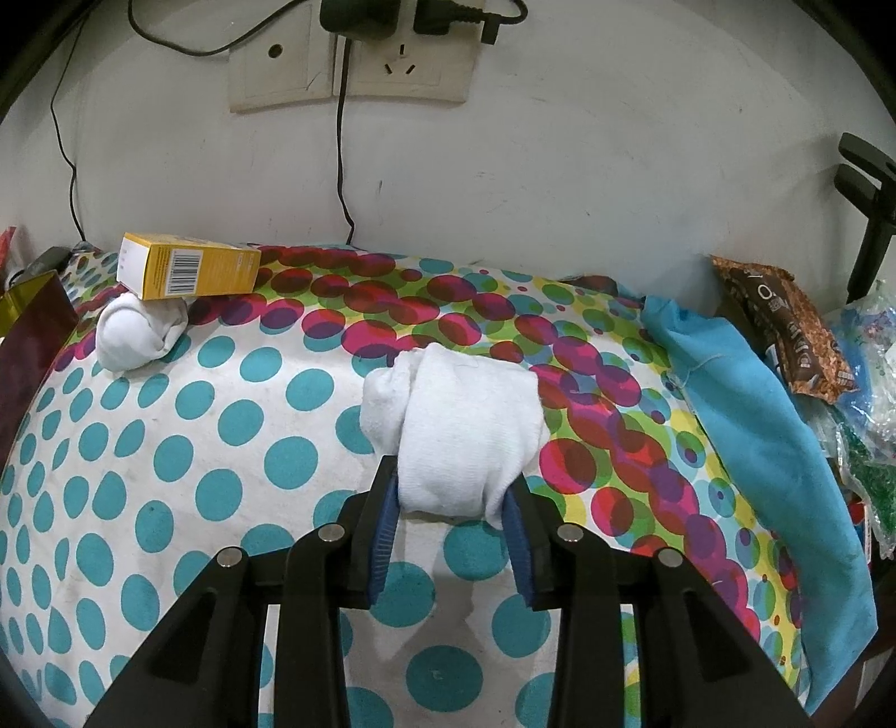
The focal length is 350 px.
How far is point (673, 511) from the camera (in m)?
0.146
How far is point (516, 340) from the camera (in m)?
0.224
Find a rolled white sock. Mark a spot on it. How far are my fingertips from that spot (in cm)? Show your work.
Where the fingertips would meet: at (444, 477), depth ≈ 12.9 cm
Rolled white sock: at (465, 426), depth ≈ 11.4 cm
Ahead = object depth − fingertip depth = 11.4 − 12.9 = -1.5 cm
Right of the fingertips ≈ 0.7 cm
Down from the fingertips ≈ -2.2 cm
Straight-line distance = √(ahead² + right² + down²) = √((-1.5)² + 0.7² + (-2.2)²) = 2.8 cm
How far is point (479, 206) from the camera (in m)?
0.224
